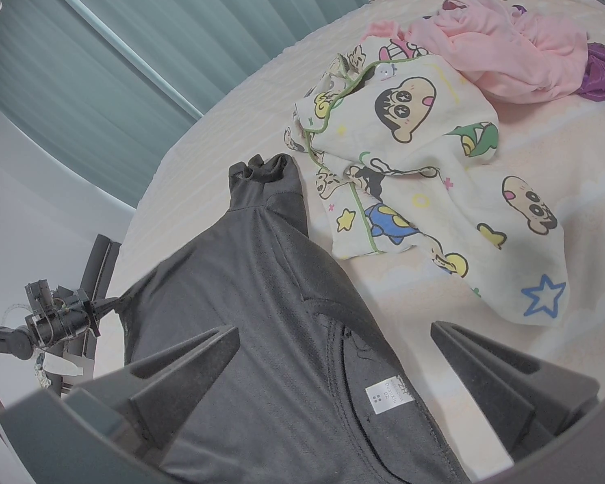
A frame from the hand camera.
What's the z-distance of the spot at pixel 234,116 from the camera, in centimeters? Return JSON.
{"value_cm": 60.2}
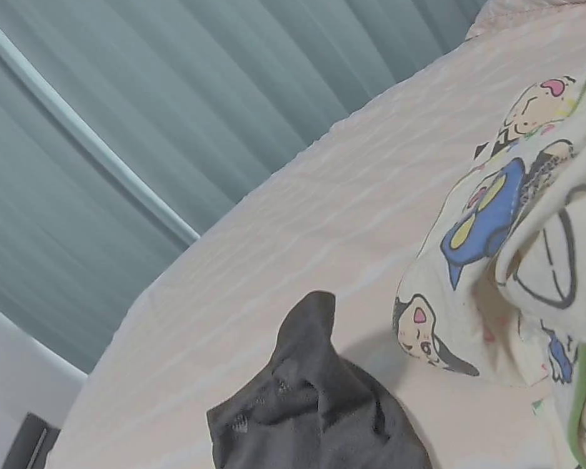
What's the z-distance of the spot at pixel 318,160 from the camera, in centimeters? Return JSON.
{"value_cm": 69.5}
